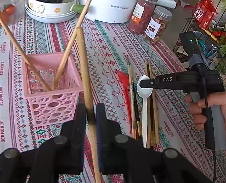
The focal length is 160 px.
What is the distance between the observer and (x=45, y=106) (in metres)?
0.202

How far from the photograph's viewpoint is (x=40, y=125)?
0.799ft

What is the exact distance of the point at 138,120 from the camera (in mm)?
307

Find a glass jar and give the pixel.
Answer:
[3, 2]

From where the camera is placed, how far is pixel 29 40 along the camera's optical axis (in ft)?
1.144

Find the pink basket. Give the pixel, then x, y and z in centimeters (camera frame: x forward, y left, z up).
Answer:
[55, 104], at (21.3, 7.8, -2.0)

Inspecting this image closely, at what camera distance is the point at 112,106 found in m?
0.316

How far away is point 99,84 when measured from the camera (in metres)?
0.342

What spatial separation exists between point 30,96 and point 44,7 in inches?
11.90

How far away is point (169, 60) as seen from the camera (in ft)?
1.559

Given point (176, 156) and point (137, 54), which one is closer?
point (176, 156)

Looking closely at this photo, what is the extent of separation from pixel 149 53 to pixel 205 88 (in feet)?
0.895

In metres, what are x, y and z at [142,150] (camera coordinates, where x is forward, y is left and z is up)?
(0.072, -0.014, -0.028)

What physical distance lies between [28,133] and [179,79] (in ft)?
0.843

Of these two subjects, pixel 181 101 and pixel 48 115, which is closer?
pixel 48 115

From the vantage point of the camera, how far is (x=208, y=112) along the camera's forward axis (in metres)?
0.238

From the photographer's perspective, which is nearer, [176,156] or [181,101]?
[176,156]

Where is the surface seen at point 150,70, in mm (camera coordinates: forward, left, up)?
(409, -99, 52)

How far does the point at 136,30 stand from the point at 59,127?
0.394 meters

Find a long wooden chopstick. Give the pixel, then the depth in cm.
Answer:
(85, 65), 13.2 cm
